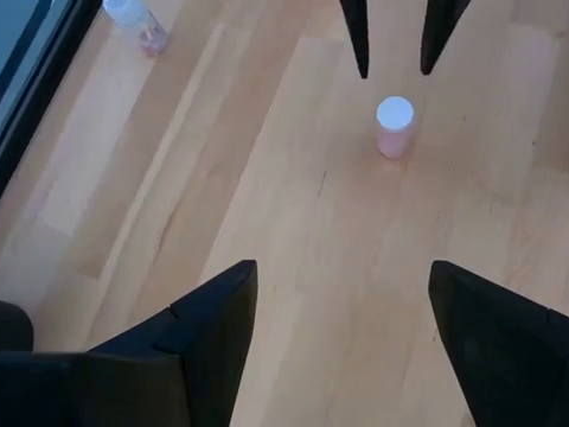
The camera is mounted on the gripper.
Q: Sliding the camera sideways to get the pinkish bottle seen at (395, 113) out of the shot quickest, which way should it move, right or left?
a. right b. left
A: b
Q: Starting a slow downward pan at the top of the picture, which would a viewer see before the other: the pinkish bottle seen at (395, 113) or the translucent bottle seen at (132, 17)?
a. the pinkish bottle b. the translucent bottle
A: b
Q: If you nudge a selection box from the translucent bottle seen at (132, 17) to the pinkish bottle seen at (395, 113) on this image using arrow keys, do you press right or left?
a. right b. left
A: a
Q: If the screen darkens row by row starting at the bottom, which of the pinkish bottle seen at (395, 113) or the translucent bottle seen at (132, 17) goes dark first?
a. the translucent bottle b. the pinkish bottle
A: b
